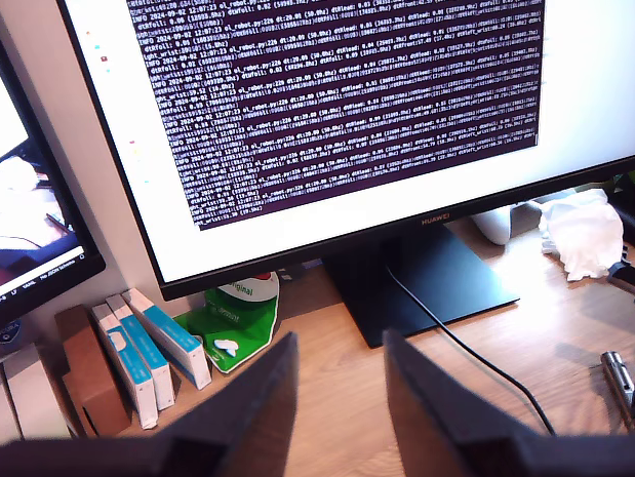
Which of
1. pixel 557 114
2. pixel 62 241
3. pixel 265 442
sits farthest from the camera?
pixel 557 114

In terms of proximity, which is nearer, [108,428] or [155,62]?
[155,62]

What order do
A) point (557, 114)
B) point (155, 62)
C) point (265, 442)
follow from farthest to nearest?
1. point (557, 114)
2. point (155, 62)
3. point (265, 442)

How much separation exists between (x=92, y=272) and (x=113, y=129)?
161 mm

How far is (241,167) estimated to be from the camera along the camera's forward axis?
1.339ft

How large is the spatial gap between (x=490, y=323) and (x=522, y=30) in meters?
0.297

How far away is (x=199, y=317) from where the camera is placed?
0.560m

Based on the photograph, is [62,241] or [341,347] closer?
[62,241]

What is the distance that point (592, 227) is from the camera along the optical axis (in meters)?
0.563

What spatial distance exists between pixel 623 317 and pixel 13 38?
2.103 feet

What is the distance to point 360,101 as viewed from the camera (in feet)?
1.351

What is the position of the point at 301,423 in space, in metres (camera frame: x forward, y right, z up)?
(0.431, -0.015, -0.173)

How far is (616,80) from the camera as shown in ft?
1.560

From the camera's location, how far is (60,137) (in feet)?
1.470

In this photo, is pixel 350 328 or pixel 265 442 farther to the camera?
pixel 350 328

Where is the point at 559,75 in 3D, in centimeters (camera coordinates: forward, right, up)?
(45.4, 23.7, 16.0)

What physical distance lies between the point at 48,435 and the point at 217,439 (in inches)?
15.81

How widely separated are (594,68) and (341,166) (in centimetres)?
27.6

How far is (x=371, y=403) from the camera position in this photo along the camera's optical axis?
1.440 ft

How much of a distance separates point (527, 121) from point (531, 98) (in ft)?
0.071

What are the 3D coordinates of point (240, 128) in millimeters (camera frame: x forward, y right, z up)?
(395, -65, 93)

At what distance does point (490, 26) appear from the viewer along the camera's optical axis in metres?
0.416

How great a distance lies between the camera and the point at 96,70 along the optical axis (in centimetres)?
35.4
